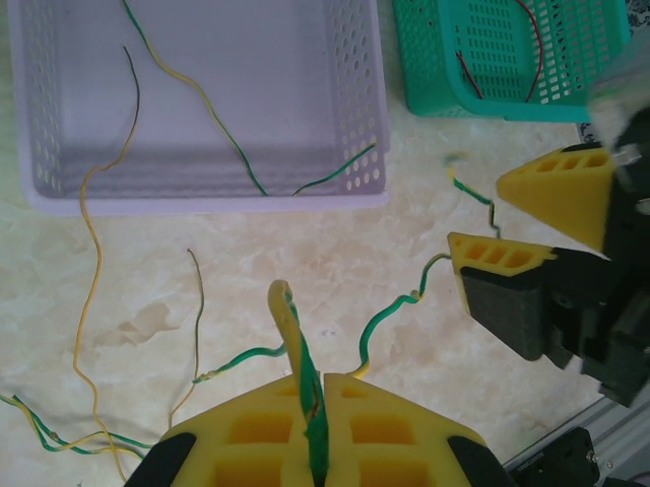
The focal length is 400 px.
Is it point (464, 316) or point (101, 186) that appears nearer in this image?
point (101, 186)

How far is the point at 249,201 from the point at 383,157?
0.392ft

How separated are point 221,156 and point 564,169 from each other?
0.866 ft

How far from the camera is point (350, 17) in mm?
360

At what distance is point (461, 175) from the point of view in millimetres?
462

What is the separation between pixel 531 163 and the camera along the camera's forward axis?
8.40 inches

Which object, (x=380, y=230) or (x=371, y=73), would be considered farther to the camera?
(x=380, y=230)

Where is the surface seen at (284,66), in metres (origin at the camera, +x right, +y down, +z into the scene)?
(-0.032, -0.174, 0.383)

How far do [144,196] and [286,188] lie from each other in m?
0.12

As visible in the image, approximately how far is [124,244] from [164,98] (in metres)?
0.13

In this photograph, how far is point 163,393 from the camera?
1.059ft

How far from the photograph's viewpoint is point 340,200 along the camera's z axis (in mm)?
305

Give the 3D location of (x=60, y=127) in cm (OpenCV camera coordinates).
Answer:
(-19.7, -9.1, 30.1)

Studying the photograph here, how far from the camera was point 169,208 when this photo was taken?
257 mm

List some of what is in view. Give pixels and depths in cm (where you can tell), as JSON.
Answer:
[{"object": "green-and-yellow cable", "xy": [289, 325]}, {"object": "teal basket", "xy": [447, 91], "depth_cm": 35.2}, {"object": "purple basket", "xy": [204, 198]}]

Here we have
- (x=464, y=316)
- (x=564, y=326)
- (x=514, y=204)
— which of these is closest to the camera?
(x=564, y=326)

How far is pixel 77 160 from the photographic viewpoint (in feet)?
1.01

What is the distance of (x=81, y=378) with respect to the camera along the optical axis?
0.991 feet
